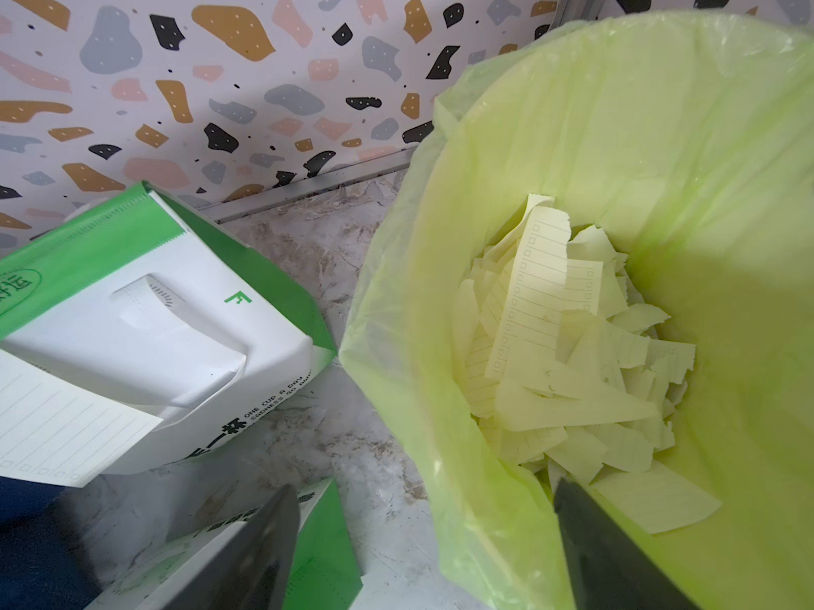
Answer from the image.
### Along the approach vector, what's the offset from the TCP to the cream ruled takeout receipt @ (28, 428)?
[A] 5.5 cm
[B] 9.6 cm
[C] 28.6 cm
[D] 16.6 cm
B

### Looking at the image, how far left or right of the fingertips is the cream ruled takeout receipt @ (28, 428)?
[A] 25.3 cm to the right
[B] 25.3 cm to the left
B

